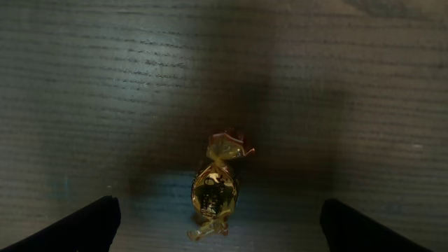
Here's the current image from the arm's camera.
The gold candy — how much sideways and how much up or down to line up? No need to be exact. Answer: 3 millimetres left, 7 millimetres up
